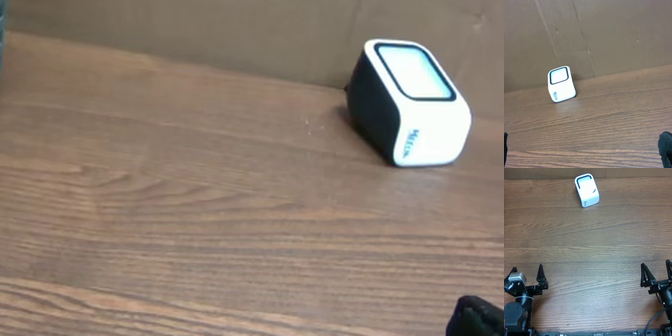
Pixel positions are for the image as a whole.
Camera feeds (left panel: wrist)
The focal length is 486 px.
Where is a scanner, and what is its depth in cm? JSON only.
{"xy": [409, 103], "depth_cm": 46.1}
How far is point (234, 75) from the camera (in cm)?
60.4
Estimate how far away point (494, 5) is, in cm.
56.5
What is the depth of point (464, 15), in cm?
57.3
